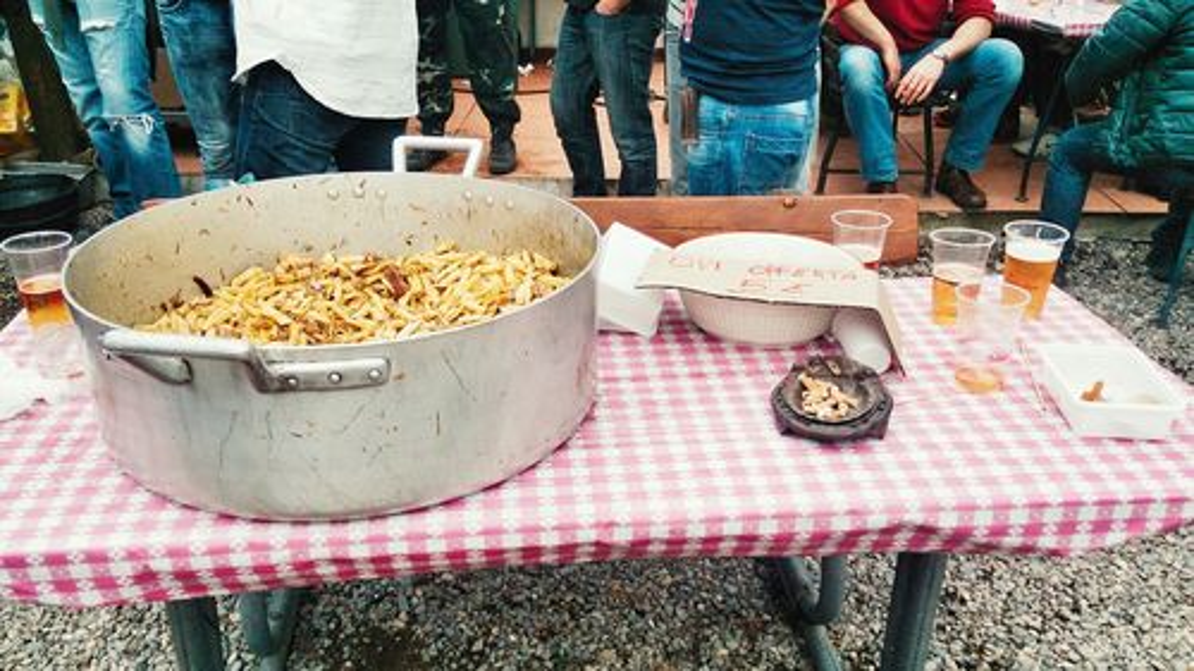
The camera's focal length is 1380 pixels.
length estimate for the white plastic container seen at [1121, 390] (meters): 0.17
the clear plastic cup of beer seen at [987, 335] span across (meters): 0.07
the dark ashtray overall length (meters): 0.13
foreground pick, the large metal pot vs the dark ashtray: large metal pot
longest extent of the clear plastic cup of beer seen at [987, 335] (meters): 0.13
